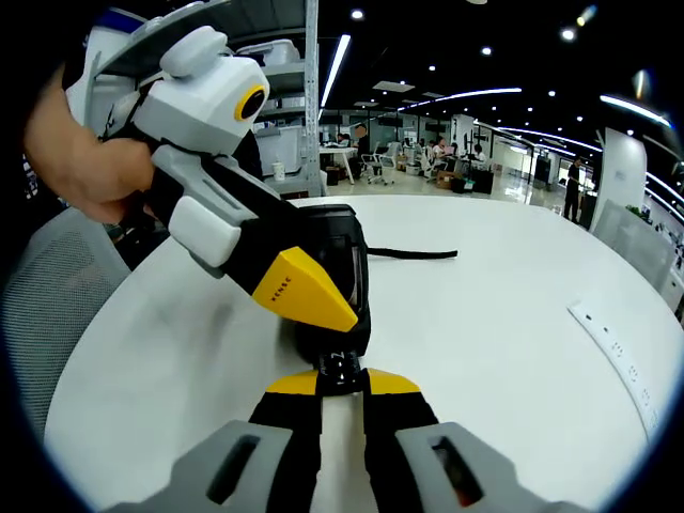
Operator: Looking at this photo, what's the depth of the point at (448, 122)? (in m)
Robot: 4.857 m
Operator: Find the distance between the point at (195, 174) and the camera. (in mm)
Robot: 87 mm
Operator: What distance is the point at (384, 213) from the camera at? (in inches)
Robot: 15.7 in
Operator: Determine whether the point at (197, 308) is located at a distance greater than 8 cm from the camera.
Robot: Yes
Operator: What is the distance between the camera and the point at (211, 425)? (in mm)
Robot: 90 mm
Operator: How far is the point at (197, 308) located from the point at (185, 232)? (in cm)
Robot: 13.9 cm
